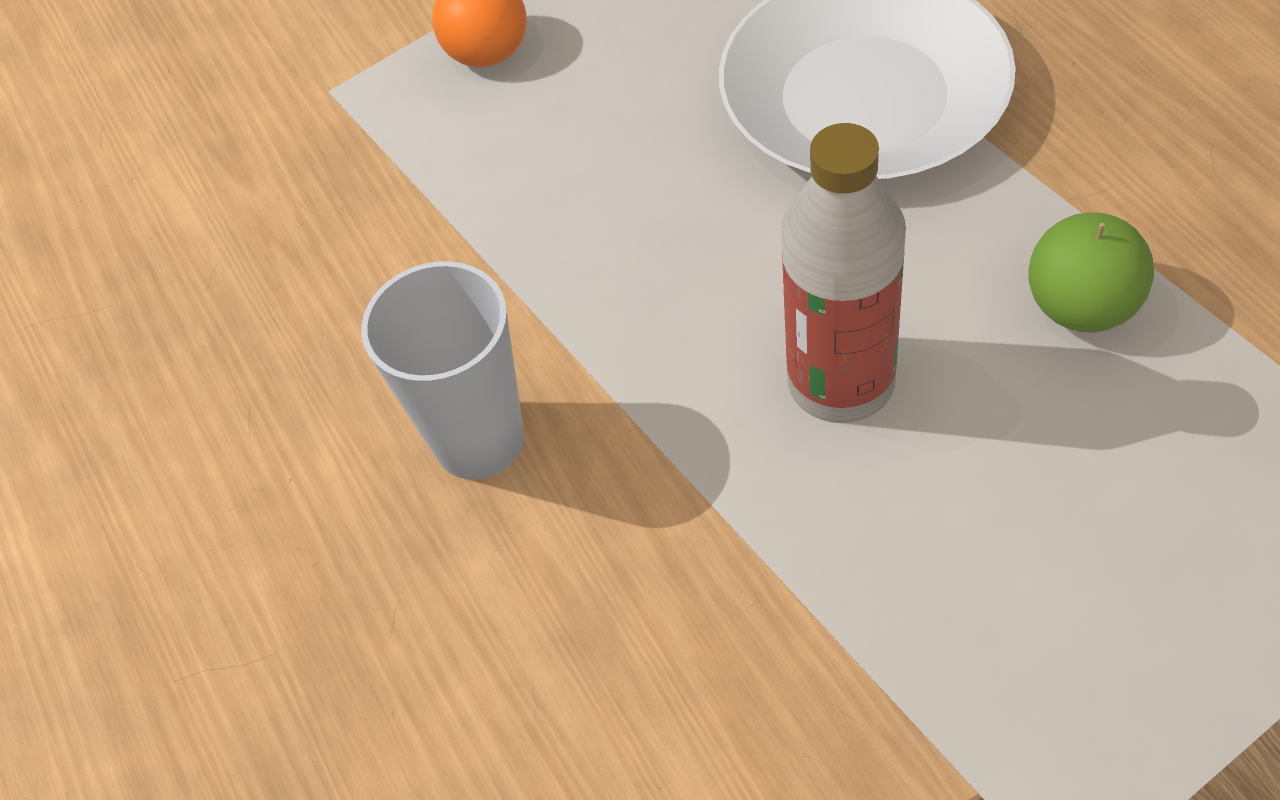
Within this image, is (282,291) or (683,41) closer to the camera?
(282,291)

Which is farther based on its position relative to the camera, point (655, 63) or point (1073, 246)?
point (655, 63)

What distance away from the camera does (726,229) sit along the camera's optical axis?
0.866 m

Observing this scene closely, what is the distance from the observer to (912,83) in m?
0.908

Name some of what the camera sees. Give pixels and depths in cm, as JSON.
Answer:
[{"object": "cup", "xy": [443, 338], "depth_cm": 77.0}]

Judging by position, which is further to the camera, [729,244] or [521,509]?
[729,244]

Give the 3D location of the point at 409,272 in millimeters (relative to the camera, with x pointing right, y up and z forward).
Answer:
(-114, 63, 730)

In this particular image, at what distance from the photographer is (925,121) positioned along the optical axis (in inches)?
35.05

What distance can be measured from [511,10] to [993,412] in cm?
39.4

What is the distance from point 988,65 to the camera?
89.1 cm

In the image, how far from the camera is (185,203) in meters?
0.924

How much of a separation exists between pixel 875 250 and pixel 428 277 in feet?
0.725

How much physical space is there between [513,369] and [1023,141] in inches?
13.77

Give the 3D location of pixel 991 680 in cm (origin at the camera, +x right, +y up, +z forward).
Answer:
(16.6, -13.3, 70.0)

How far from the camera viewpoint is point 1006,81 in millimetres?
874

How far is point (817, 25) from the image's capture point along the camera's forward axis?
0.937 metres

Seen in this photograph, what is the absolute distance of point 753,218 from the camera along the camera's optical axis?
0.869 m

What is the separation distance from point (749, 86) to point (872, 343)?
0.246 m
